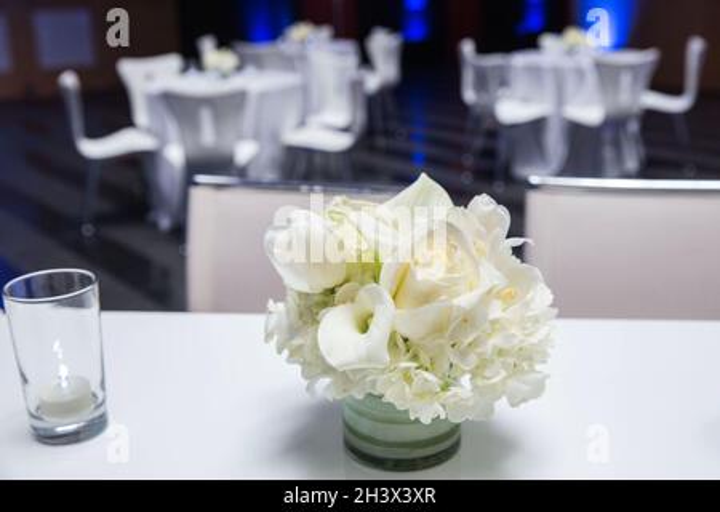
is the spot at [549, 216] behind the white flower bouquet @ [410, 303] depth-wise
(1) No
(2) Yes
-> (2)
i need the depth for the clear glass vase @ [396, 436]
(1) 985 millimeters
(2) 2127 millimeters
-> (1)
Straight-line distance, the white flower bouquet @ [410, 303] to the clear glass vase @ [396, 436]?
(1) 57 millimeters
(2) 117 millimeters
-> (2)
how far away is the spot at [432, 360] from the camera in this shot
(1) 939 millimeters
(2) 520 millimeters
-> (1)
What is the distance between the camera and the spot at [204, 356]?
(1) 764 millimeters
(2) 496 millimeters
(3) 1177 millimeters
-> (3)
